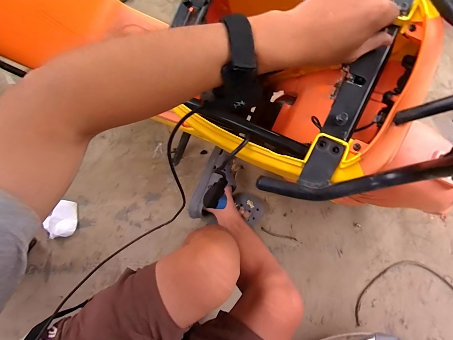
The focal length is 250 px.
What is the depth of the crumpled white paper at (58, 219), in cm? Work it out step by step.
Edge pixels: (60, 200), (60, 237)
Actual size ≈ 12.1 cm
Size in pixels = 237 − 200 = 37 px
Distance = focal length × actual size / size in pixels = 250 × 12.1 / 37 = 81.8 cm
